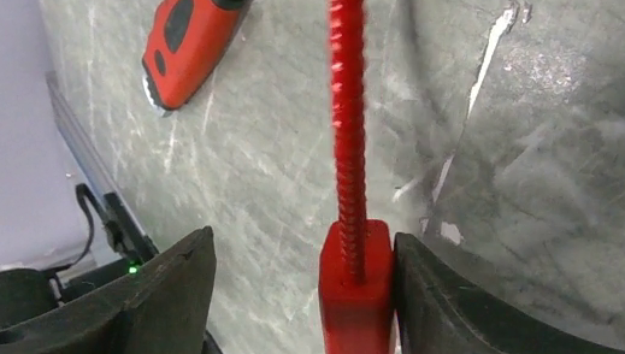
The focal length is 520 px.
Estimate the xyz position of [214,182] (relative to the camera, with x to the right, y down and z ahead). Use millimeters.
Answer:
(-53, 3, 285)

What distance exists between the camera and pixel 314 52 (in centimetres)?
17.2

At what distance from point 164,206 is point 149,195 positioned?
33 mm

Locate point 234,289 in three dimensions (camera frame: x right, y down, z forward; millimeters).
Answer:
(-47, 68, 318)

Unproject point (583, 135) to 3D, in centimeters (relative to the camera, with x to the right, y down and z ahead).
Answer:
(5.5, -0.8, 10.5)

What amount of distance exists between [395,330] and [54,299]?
0.37 metres

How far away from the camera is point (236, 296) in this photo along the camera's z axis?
317 millimetres

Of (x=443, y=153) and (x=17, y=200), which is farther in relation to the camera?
(x=17, y=200)

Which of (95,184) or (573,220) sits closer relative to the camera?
(573,220)

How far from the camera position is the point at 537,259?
0.408ft

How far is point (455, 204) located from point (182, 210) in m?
0.24

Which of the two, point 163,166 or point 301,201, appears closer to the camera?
point 301,201

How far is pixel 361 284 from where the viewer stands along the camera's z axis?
126 mm

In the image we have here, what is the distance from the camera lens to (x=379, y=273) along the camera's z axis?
13.0cm

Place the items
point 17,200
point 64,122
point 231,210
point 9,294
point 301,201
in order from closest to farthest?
point 301,201 < point 231,210 < point 9,294 < point 64,122 < point 17,200

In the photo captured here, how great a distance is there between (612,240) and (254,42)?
0.468 ft

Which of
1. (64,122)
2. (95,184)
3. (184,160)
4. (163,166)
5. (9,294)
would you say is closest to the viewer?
(184,160)

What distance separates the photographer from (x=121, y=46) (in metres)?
0.34

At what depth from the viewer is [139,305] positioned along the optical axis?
9.0 cm

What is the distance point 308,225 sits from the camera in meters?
0.21

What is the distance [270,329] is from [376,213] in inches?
5.59

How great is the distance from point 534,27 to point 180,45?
0.513ft

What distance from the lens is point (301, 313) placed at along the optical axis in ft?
0.81
